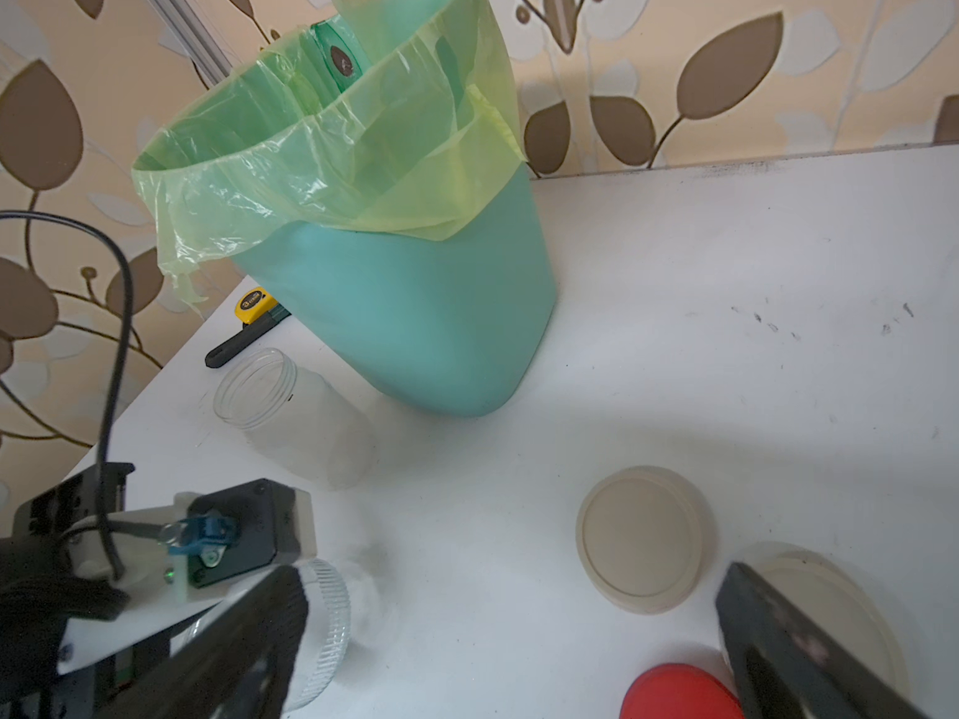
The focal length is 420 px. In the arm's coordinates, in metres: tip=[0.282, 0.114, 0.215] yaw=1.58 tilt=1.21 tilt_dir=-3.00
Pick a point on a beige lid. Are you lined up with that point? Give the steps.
Beige lid: at (638, 531)
Spot straight below the gripper: (625, 686)
Error right in the image ≈ 0.024 m
Error up in the image ≈ 0.077 m
Image right, in the arm's axes = (cos(yaw), sin(yaw)) = (cos(1.58), sin(1.58)) = (-0.009, 1.000)
Image up, in the arm's axes = (-sin(yaw), cos(yaw)) = (-1.000, -0.009)
Move = error right * image right + error up * image up = 0.024 * (-0.009, 1.000) + 0.077 * (-1.000, -0.009) = (-0.077, 0.023) m
Goal = tip + move = (0.282, 0.114) + (-0.077, 0.023) = (0.205, 0.137) m
Distance to move = sqrt((-0.077)^2 + 0.023^2) = 0.080 m
Lined up (within 0.02 m)? 0.080 >= 0.02, so no
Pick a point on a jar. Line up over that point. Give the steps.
Jar: at (303, 428)
Spot straight below the gripper: (625, 686)
Error right in the image ≈ -0.215 m
Error up in the image ≈ 0.151 m
Image right, in the arm's axes = (cos(yaw), sin(yaw)) = (cos(1.58), sin(1.58)) = (-0.009, 1.000)
Image up, in the arm's axes = (-sin(yaw), cos(yaw)) = (-1.000, -0.009)
Move = error right * image right + error up * image up = -0.215 * (-0.009, 1.000) + 0.151 * (-1.000, -0.009) = (-0.149, -0.216) m
Goal = tip + move = (0.282, 0.114) + (-0.149, -0.216) = (0.133, -0.102) m
Distance to move = sqrt((-0.149)^2 + (-0.216)^2) = 0.262 m
Already lined up (within 0.02 m)? 0.262 >= 0.02, so no
